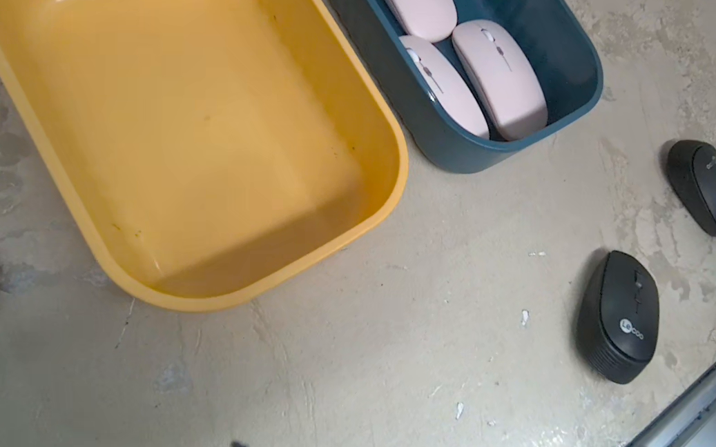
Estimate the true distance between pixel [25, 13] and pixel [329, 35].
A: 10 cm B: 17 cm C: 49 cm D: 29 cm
B: 17 cm
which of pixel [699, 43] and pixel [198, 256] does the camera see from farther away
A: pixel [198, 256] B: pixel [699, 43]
B: pixel [699, 43]
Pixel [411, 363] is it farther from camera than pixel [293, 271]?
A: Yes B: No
A: Yes
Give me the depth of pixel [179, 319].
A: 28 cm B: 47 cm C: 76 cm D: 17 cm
A: 28 cm
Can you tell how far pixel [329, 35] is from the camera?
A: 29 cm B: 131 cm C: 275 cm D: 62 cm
A: 29 cm
